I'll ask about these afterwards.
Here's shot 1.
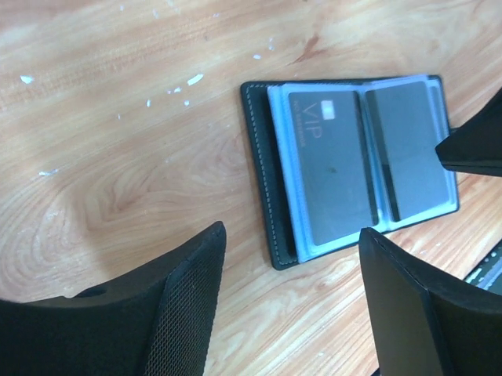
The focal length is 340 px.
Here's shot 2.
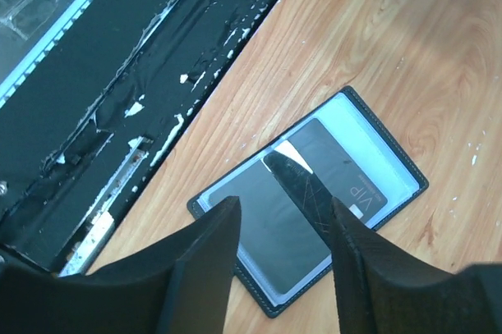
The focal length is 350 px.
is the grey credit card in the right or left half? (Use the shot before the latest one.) right
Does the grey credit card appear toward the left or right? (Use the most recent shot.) right
